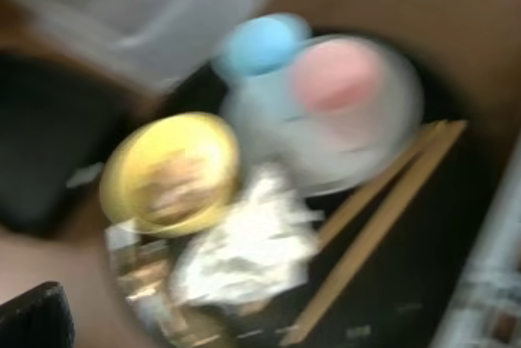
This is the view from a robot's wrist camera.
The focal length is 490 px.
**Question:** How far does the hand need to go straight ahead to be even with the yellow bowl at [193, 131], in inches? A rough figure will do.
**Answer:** 15 in.

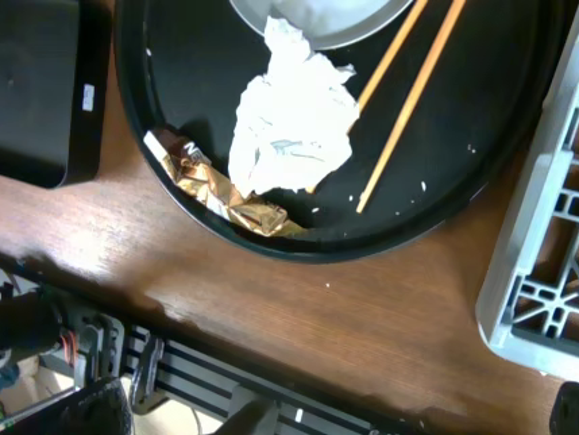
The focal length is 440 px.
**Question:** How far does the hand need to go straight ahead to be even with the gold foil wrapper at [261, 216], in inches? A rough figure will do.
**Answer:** 10 in.

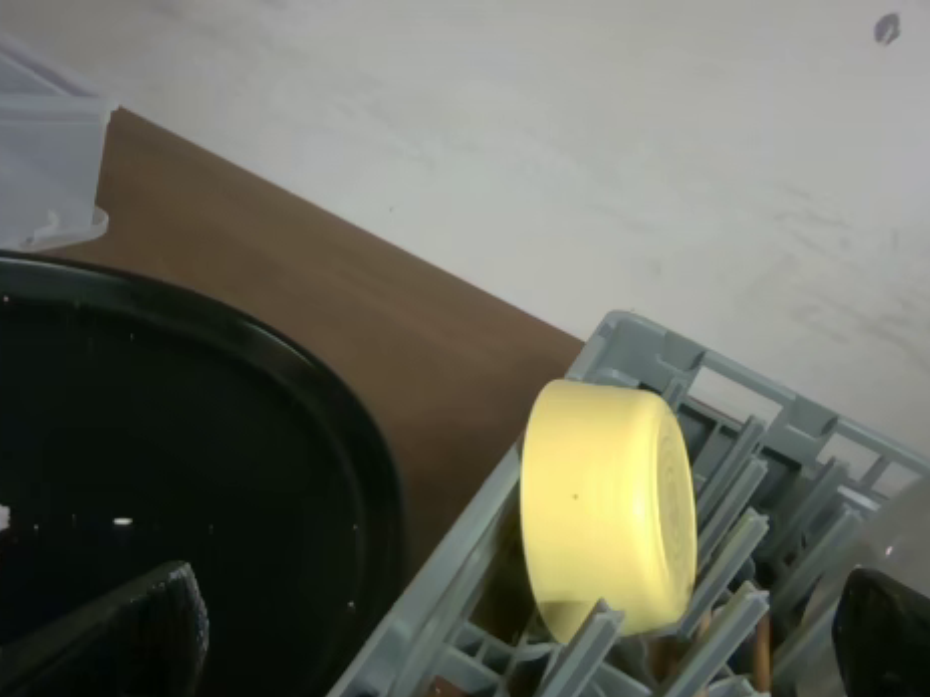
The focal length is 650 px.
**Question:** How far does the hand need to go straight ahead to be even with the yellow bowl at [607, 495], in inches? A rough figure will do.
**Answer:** 5 in.

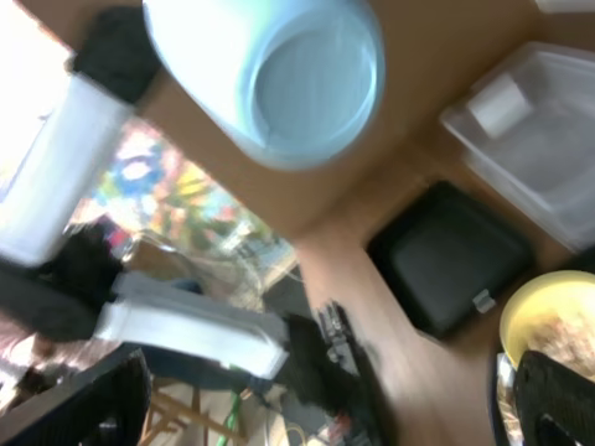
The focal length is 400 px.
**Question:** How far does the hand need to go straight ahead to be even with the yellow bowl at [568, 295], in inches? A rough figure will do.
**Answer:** 11 in.

